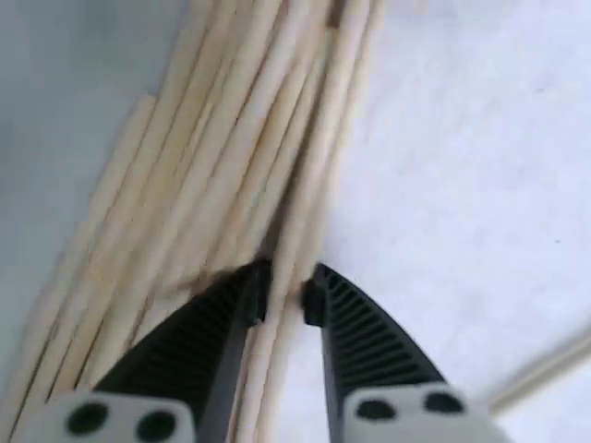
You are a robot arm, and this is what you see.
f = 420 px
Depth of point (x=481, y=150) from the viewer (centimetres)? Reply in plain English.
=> Point (x=481, y=150) has a depth from the camera of 10.6 cm.
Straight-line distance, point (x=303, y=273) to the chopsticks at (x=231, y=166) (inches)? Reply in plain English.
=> Taking depth into account, point (x=303, y=273) and the chopsticks at (x=231, y=166) are 1.5 in apart.
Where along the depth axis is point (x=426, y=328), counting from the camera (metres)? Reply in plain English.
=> Point (x=426, y=328) is at a depth of 0.126 m.
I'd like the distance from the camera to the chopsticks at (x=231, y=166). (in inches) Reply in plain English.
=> The chopsticks at (x=231, y=166) appears at a camera distance of 4.4 in.
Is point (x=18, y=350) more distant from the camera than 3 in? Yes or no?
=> Yes.
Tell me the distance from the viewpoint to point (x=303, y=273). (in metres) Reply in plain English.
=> In this image, the depth of point (x=303, y=273) is roughly 0.121 m.
